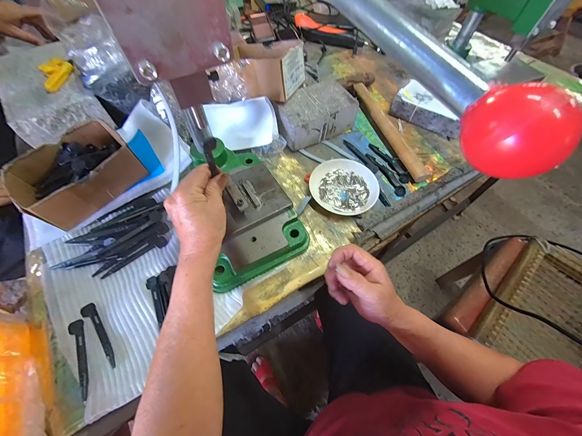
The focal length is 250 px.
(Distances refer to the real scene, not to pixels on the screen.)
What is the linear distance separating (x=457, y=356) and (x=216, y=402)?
0.914 feet

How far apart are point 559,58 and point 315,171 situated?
7.546 ft

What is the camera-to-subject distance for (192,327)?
0.784 feet

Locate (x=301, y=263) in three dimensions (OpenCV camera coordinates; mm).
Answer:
(17, 70, 374)

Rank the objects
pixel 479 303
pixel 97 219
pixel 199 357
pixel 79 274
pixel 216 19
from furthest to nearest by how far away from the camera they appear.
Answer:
pixel 479 303, pixel 97 219, pixel 79 274, pixel 199 357, pixel 216 19

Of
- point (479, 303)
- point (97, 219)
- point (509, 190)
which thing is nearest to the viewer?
point (97, 219)

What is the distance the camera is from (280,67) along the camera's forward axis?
1.370ft

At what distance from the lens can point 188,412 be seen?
8.10 inches

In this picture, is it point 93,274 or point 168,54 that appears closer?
point 168,54

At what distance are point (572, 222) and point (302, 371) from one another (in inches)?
45.95

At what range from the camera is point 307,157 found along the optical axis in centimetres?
48.7

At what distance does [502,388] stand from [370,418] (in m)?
0.155

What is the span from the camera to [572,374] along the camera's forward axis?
0.257 metres

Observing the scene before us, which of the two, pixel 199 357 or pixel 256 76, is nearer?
pixel 199 357

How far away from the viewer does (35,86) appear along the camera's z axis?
1.485 ft

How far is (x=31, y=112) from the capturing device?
0.417 metres

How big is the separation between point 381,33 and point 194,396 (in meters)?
0.948

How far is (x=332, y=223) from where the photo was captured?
16.07 inches

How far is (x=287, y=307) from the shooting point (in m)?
0.360

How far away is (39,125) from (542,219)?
154.2cm

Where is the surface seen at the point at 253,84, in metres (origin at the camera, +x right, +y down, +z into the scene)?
(-0.070, -0.248, 0.455)

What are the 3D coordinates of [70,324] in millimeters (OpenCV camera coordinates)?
(-289, 140, 321)

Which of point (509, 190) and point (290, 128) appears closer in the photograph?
point (290, 128)
